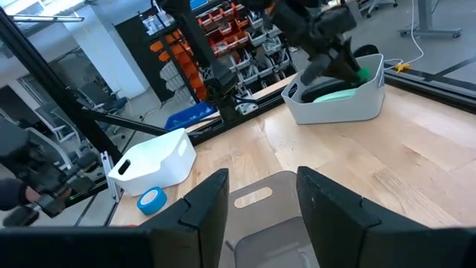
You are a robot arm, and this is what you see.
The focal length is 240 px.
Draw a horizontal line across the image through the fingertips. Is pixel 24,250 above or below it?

below

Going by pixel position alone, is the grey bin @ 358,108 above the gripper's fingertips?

yes

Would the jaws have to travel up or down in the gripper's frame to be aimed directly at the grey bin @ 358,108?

down

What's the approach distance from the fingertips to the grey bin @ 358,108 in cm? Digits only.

35.3

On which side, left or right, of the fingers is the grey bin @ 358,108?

right

